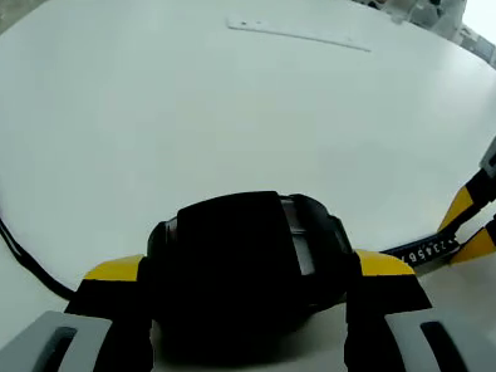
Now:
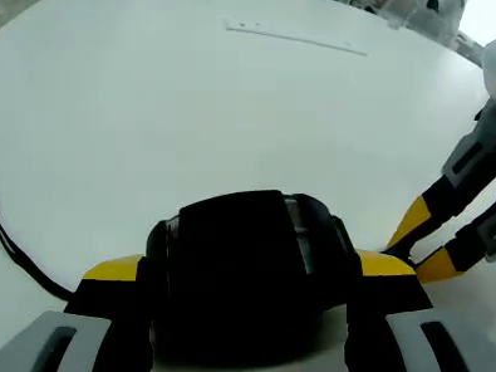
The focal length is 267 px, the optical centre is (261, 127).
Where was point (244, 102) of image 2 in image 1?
[247, 101]
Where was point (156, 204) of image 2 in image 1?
[158, 204]
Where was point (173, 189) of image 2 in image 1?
[175, 188]
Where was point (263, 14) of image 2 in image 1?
[265, 12]
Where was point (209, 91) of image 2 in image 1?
[211, 90]
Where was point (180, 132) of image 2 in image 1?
[183, 132]
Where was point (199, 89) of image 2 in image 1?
[201, 89]
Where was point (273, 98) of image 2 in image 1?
[276, 96]
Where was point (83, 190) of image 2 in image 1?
[87, 192]
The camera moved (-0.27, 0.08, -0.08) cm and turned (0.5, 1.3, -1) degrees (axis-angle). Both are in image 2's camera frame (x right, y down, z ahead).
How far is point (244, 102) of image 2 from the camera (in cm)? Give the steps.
In image 1: (247, 101)
Lens distortion: small
Corrected for the turn = (247, 101) rotated by (-0.5, -1.3, 1) degrees = (241, 103)
Shift in x = 241 − 244 = -3 px, too small to triangulate
Estimated depth ≈ 27.1 cm
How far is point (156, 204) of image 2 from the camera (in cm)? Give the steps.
In image 1: (158, 204)
Lens distortion: too large to triangulate
Estimated depth ≈ 16.2 cm
